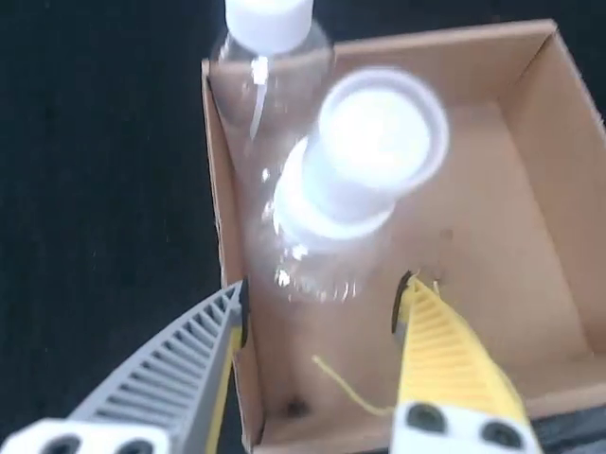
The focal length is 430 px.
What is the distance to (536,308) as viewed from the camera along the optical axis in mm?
200

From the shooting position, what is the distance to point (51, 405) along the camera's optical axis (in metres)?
0.183

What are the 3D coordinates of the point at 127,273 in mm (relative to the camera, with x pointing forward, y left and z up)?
(201, 77, -24)

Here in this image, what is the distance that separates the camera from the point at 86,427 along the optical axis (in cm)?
7.1

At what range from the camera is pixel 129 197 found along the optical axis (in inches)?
8.35

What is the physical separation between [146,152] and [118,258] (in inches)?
2.20

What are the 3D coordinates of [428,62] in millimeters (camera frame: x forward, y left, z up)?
(199, -63, 73)

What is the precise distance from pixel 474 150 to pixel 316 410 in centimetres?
15.1

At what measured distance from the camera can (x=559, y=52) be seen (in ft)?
0.616

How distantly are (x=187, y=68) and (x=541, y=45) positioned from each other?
0.174m

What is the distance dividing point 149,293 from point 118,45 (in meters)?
0.140

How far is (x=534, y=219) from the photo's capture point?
21.3 cm

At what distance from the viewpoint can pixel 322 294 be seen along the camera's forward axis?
0.661 feet

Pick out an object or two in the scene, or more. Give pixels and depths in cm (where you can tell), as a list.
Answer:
- capped bottle [316,236]
- box [561,141]: 19.5 cm

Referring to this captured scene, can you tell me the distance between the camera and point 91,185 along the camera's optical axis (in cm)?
21.3
